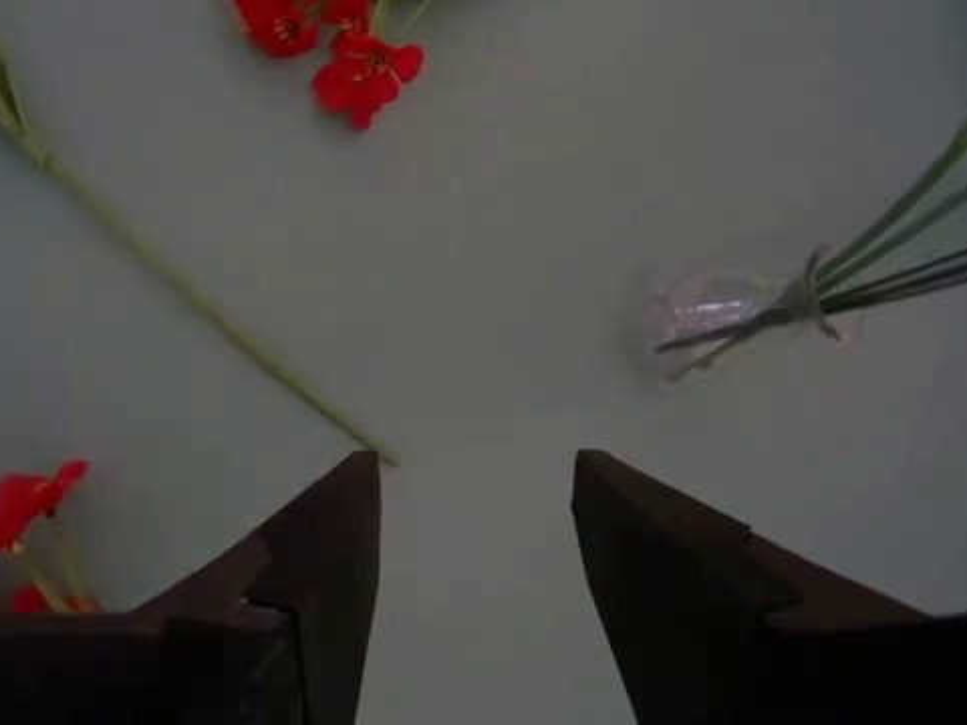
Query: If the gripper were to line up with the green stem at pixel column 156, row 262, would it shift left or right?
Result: Left.
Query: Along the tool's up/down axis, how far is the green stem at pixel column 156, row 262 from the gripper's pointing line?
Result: 0.6 centimetres up.
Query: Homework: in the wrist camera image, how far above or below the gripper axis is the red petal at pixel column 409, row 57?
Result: 8.6 centimetres up.
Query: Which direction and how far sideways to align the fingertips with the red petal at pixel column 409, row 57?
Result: 1.6 centimetres to the left.
